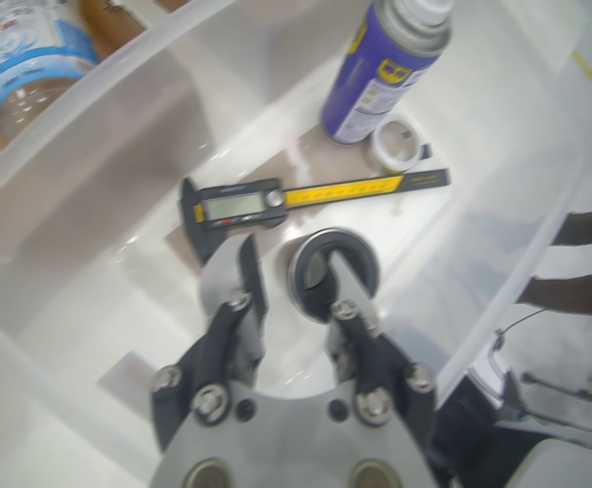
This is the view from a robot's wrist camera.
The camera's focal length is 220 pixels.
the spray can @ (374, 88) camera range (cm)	12.4
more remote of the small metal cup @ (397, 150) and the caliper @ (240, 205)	small metal cup
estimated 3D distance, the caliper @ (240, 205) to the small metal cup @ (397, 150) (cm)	14.9
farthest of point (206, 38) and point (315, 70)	point (315, 70)
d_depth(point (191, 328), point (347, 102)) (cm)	2.2
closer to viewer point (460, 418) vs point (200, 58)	point (200, 58)
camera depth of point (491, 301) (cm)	10.9
